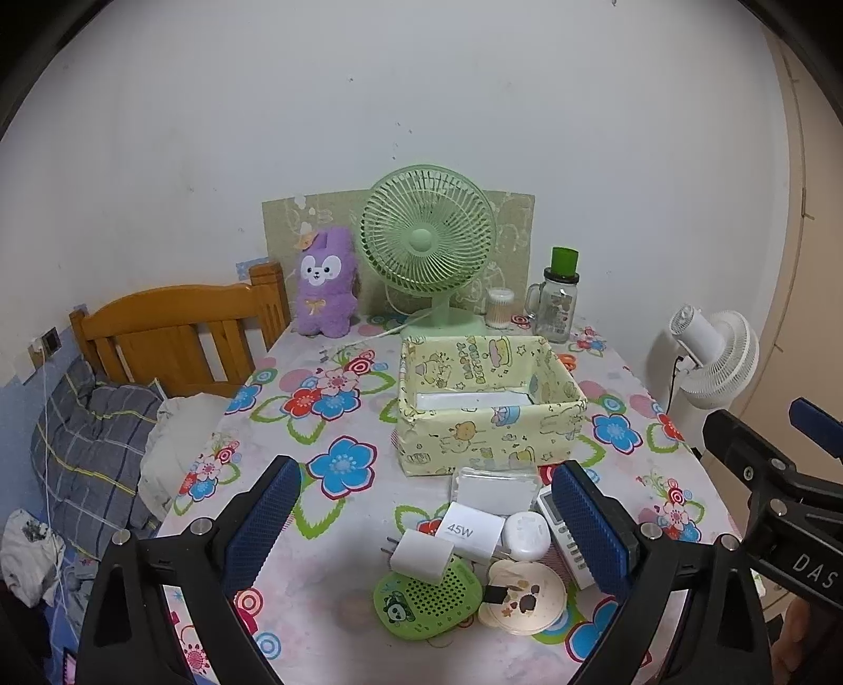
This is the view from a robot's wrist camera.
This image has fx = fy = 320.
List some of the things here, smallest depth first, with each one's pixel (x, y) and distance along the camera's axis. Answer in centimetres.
1. bear shaped coaster: [523, 598]; 22.0 cm
2. white power adapter: [424, 557]; 24.0 cm
3. white remote control: [562, 539]; 25.8 cm
4. white power adapter: [474, 535]; 26.4 cm
5. green desk fan: [427, 231]; 43.6 cm
6. glass bottle: [550, 304]; 58.9 cm
7. purple plush toy: [325, 303]; 61.2 cm
8. cotton swab container: [499, 302]; 64.9 cm

